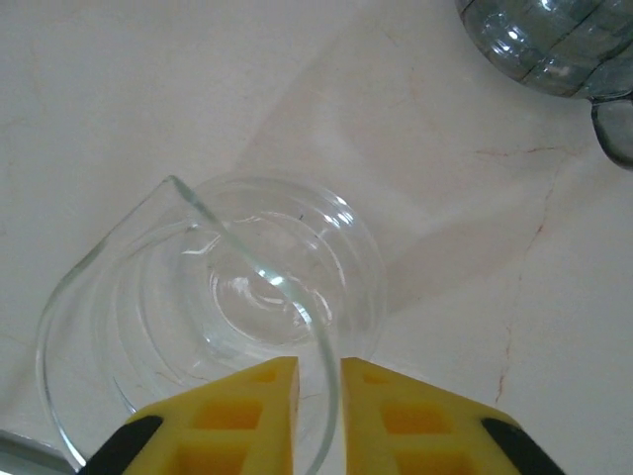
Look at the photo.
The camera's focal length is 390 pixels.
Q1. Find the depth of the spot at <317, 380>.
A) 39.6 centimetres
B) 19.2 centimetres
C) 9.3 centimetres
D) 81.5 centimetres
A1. B)

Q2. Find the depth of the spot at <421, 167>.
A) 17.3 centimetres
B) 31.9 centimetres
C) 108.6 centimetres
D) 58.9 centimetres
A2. A)

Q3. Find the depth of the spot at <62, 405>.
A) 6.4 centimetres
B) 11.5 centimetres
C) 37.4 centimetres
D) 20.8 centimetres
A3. D)

